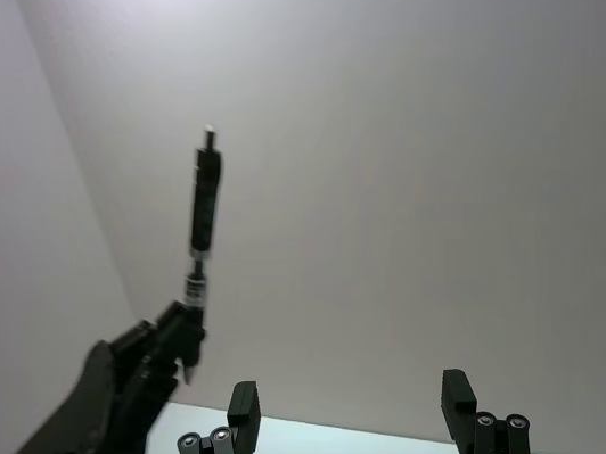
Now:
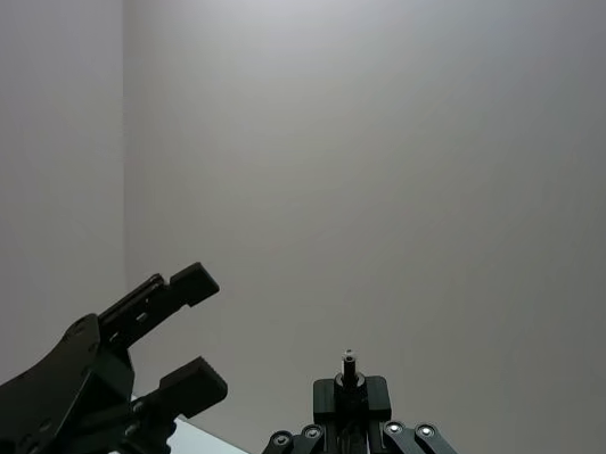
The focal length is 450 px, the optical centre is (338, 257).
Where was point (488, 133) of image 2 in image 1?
[404, 73]
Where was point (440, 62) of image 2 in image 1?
[342, 17]
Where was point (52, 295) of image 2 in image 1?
[67, 338]
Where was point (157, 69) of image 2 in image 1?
[87, 99]
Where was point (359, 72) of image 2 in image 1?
[273, 48]
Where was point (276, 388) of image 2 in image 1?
[293, 357]
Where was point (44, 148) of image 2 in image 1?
[9, 207]
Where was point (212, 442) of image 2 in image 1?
hidden
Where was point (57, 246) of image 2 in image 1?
[54, 293]
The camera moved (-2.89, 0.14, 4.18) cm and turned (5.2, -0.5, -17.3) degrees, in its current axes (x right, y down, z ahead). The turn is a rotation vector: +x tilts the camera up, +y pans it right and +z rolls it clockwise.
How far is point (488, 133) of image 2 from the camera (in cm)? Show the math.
Match in image 1: (404, 73)
Lens distortion: small
Without the rotation = (404, 73) rotated by (-5.2, 0.5, 17.3) degrees = (450, 146)
Disparity in x = 450 - 488 = -38 px
Pixels from centre = 450 - 338 = 112 px
Depth = (focal length * move right - pixels from centre * move ahead) / disparity = (450 * (-2.89) - 112 * 4.18) / (-38) = (-1300.5 - 468.16) / (-38) = -1768.66 / (-38) = 46.5 cm
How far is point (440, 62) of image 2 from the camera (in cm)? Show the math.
Match in image 1: (342, 17)
Lens distortion: small
Without the rotation = (342, 17) rotated by (-5.2, 0.5, 17.3) degrees = (408, 78)
Disparity in x = 408 - 440 = -32 px
Pixels from centre = 408 - 338 = 70 px
Depth = (focal length * move right - pixels from centre * move ahead) / disparity = (450 * (-2.89) - 70 * 4.18) / (-32) = (-1300.5 - 292.6) / (-32) = -1593.1 / (-32) = 49.8 cm
